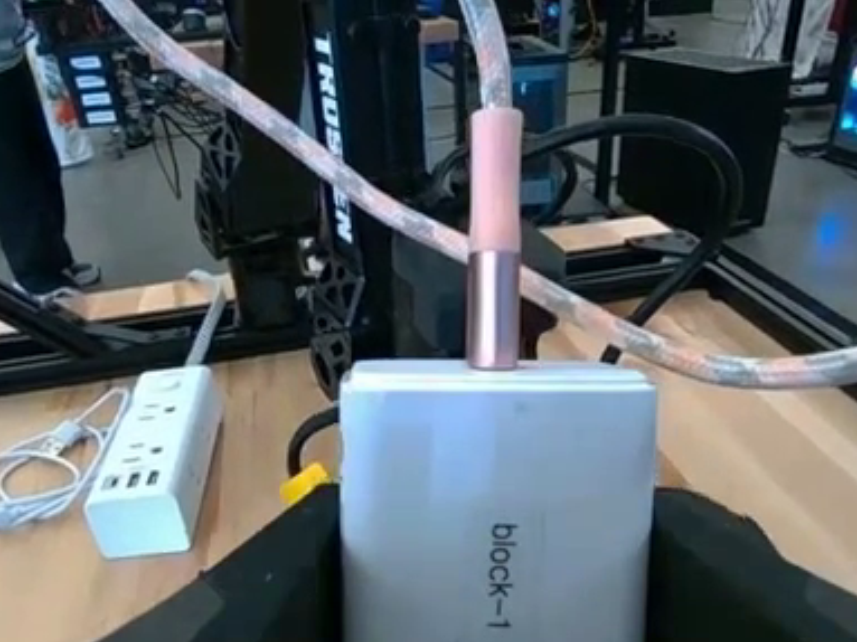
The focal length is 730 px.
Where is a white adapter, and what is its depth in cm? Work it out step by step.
Location: (500, 459)
Edge pixels: (343, 548), (647, 548)
Size in the image = 647 − 343 = 304 px
Physical size ≈ 3.6 cm
Distance from the camera = focal length × physical size / size in the image = 730 × 3.6 / 304 = 8.6 cm
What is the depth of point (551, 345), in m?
0.549
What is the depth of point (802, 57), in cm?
376.8
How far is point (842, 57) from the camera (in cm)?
319.4
